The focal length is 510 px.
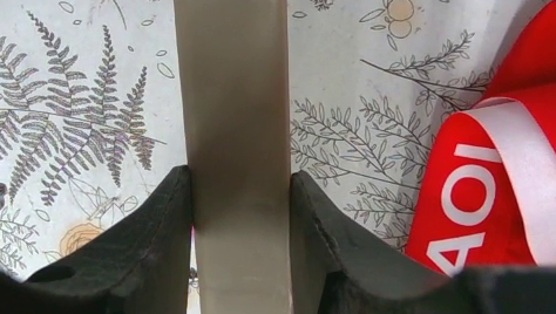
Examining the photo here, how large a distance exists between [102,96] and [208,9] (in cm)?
14.0

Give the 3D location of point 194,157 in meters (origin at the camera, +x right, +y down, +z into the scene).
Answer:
(-0.022, 0.000, 0.133)

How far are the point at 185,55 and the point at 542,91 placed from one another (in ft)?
0.369

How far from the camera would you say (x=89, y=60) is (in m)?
0.239

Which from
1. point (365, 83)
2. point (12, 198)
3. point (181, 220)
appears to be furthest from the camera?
point (12, 198)

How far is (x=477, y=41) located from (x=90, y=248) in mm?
170

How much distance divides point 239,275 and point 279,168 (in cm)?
3.4

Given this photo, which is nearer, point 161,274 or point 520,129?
point 161,274

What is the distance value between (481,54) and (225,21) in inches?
4.87

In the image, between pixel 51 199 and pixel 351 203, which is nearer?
pixel 351 203

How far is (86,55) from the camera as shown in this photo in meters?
0.239

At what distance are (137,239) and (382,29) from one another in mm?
151

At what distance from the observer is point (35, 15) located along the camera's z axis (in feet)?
0.788

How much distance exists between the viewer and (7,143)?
25.9cm

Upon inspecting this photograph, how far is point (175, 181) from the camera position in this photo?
0.128 metres

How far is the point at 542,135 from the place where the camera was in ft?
0.511

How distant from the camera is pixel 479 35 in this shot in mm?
201

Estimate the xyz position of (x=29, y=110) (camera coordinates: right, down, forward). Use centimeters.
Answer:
(-12.8, -2.4, 25.2)

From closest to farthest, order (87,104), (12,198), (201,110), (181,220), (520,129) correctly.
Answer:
(181,220) → (201,110) → (520,129) → (87,104) → (12,198)

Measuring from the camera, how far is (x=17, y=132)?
25.6 centimetres

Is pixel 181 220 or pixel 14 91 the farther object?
pixel 14 91

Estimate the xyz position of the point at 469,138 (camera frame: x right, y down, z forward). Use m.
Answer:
(0.063, -0.006, 0.172)

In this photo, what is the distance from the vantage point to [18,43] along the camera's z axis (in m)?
0.246
